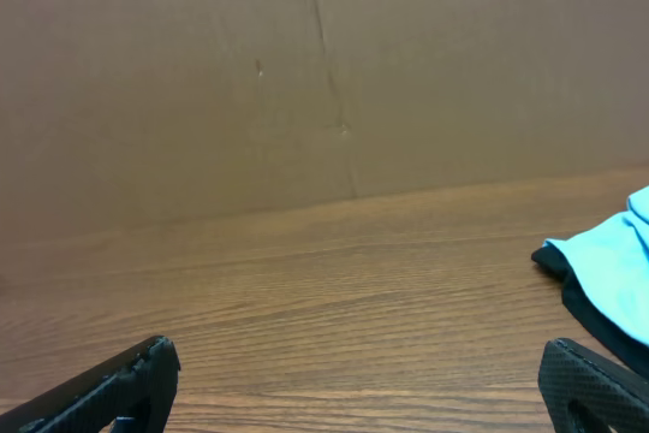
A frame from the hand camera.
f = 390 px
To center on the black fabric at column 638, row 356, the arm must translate right.
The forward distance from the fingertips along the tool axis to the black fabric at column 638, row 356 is 14.4 cm.
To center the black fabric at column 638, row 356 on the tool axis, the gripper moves 20.5 cm to the right and 14.1 cm down.
